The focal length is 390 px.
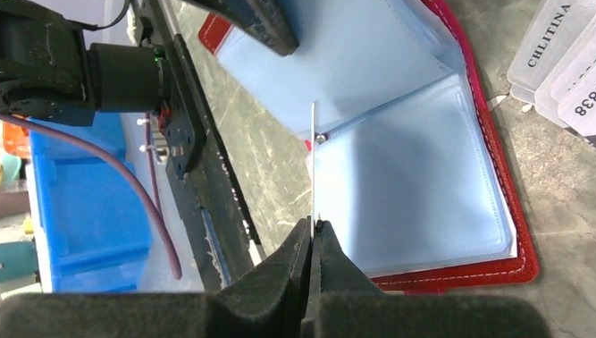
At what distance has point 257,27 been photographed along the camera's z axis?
144 mm

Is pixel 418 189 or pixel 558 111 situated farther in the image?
pixel 418 189

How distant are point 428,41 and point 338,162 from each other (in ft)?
0.241

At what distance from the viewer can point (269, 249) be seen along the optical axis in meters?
0.268

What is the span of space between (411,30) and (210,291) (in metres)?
0.299

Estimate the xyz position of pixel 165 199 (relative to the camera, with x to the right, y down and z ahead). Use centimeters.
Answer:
(-14.9, 3.5, 45.3)

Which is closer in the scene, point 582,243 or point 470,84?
point 582,243

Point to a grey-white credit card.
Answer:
(314, 164)

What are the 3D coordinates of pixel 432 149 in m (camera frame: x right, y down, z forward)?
(0.050, -0.007, 0.140)

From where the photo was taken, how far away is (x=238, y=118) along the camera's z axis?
29.0 cm

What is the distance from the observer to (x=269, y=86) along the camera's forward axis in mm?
174

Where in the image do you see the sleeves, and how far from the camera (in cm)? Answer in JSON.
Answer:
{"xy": [407, 173], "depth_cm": 15.0}

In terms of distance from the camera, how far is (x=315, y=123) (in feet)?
0.566

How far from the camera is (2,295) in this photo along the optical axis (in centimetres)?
227.9

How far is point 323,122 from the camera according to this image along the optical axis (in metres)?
0.172

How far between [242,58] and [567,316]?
0.155 meters

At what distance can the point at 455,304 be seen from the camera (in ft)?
0.103

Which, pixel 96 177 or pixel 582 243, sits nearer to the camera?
pixel 582 243

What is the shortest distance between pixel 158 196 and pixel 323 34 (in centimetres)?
37.7
